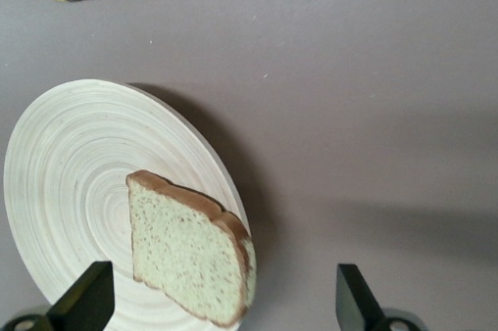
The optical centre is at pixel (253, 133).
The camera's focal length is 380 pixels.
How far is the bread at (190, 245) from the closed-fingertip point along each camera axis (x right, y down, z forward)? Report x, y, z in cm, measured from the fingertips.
(-4.2, 3.5, 15.7)

